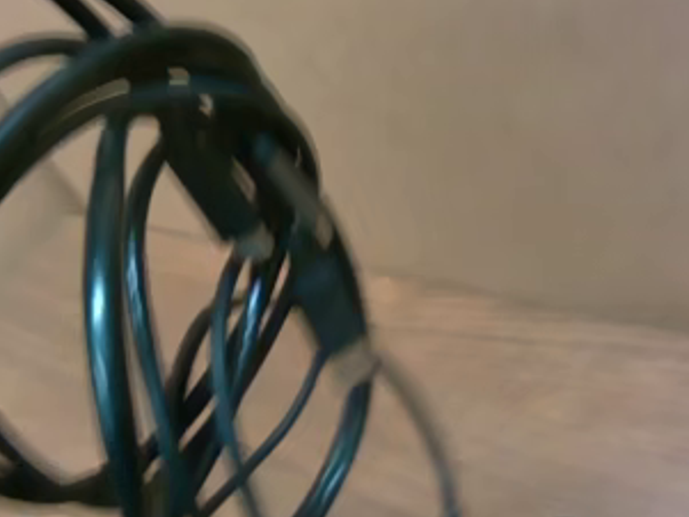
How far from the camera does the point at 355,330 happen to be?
0.191m

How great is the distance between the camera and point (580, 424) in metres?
0.431

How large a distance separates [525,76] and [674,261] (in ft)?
0.437

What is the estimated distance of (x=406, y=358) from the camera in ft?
1.689

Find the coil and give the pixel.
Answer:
(140, 332)

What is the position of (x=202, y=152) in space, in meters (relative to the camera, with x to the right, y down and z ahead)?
(-0.030, -0.022, 0.153)

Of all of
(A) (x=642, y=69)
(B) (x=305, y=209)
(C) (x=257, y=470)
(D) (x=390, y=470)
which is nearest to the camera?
(B) (x=305, y=209)

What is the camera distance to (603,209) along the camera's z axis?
417 mm

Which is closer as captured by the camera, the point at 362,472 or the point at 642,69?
the point at 642,69

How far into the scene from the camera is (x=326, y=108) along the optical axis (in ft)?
1.558

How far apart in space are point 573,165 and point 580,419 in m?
0.144

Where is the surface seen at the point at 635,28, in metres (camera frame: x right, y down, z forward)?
(0.122, -0.097, 0.331)

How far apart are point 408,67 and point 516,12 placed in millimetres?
74

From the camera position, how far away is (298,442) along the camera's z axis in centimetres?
49.7

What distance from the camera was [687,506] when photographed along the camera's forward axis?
0.377m

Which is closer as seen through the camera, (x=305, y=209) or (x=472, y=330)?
(x=305, y=209)

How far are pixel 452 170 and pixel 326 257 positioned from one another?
29.2 cm

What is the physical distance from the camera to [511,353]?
1.589 feet
